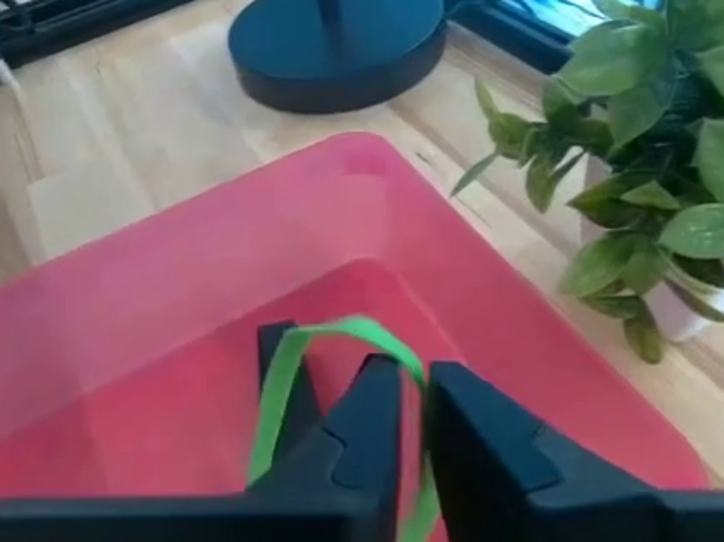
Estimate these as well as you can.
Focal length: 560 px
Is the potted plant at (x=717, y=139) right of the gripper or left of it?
right

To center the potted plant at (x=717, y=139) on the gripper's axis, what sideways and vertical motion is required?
right by 7.6 cm / up by 4.0 cm

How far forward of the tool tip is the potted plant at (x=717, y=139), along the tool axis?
approximately 4.5 cm

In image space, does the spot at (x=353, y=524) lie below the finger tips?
yes

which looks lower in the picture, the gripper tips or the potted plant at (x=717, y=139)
the gripper tips

